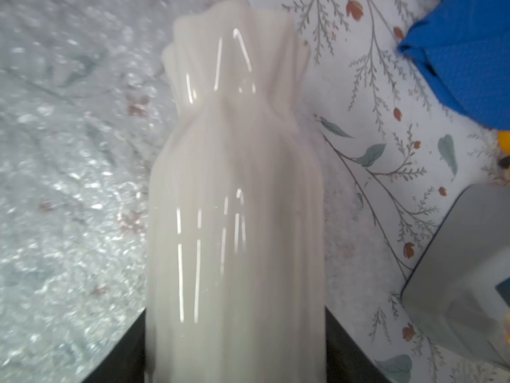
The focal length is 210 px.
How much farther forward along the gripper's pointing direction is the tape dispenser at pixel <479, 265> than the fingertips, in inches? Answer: The tape dispenser at pixel <479, 265> is 1.6 inches ahead.
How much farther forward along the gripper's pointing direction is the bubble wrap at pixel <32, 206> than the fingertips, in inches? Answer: The bubble wrap at pixel <32, 206> is 1.2 inches ahead.
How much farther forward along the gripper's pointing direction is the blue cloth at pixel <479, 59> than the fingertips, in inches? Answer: The blue cloth at pixel <479, 59> is 4.6 inches ahead.
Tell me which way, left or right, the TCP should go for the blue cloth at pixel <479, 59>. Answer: Right, that's it.
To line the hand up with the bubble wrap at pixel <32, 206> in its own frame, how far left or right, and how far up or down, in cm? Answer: The sideways and vertical offset from the gripper's axis to the bubble wrap at pixel <32, 206> is 10.7 centimetres to the left and 3.1 centimetres up.
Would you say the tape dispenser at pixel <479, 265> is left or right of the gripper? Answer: Confirmed: right.
